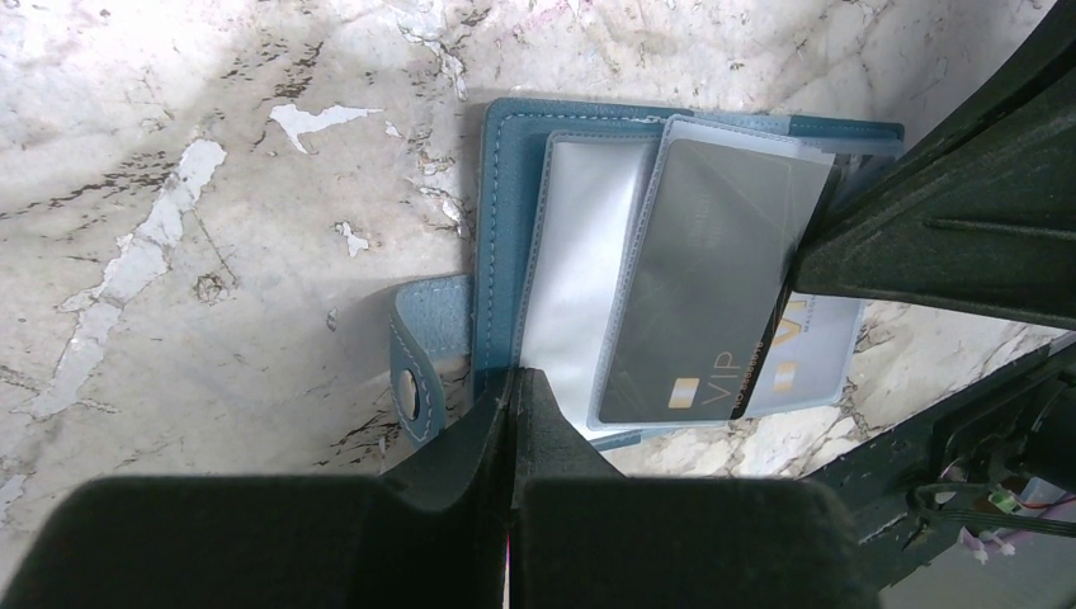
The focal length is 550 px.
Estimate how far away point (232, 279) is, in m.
0.114
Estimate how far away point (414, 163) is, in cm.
12.3
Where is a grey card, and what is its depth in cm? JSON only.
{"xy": [737, 196], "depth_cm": 14.9}
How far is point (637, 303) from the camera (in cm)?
15.4
